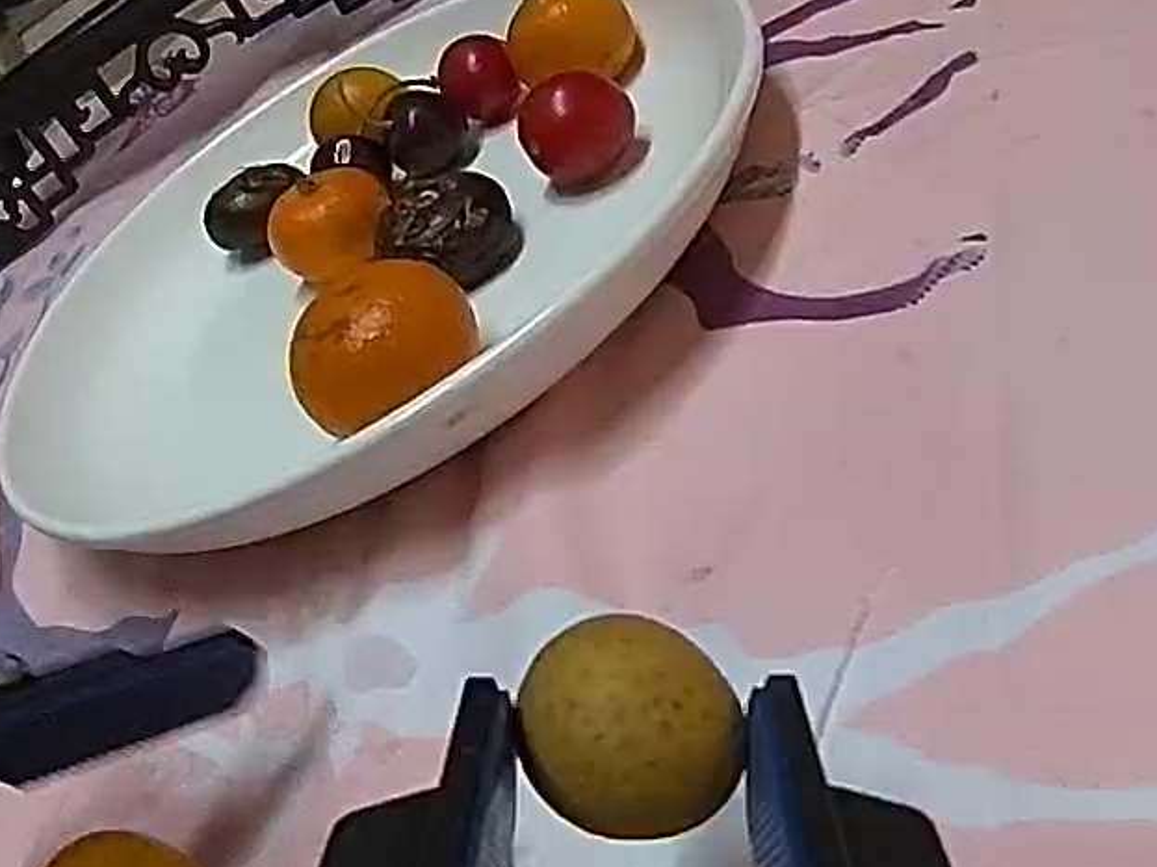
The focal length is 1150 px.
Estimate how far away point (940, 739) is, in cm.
16.3
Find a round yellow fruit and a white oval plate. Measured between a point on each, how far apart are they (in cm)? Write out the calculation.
Round yellow fruit: at (628, 717), depth ~ 11.8 cm
White oval plate: at (153, 424), depth ~ 33.2 cm
Difference in the image plane ~ 15.2 cm
Depth difference = 33.2 - 11.8 = 21.4 cm
Total distance = sqrt(difference in the image plane**2 + depth difference**2) = sqrt(15.2**2 + 21.4**2) = 26.2 cm
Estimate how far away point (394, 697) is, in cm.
21.9
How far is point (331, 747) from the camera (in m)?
0.217
